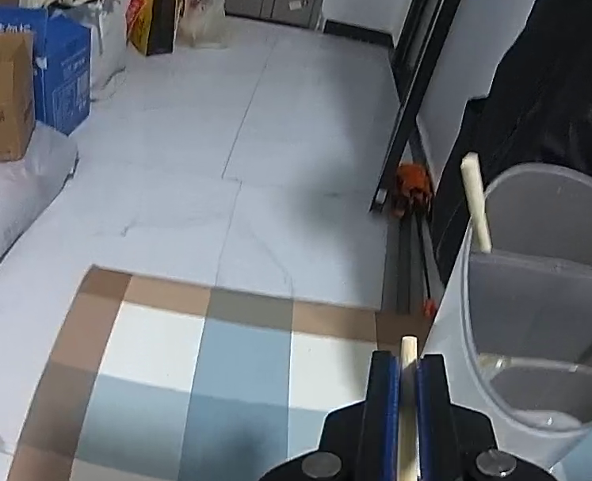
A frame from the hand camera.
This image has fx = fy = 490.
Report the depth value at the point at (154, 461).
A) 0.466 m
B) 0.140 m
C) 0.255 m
C) 0.255 m
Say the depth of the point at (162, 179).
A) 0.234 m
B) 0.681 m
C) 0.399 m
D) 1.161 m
D) 1.161 m
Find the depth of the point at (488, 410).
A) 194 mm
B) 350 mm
A) 194 mm
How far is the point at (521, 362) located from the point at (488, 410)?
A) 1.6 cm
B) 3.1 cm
B) 3.1 cm
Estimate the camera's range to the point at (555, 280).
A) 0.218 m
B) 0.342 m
A) 0.218 m
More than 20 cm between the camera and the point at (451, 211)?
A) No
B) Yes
B) Yes
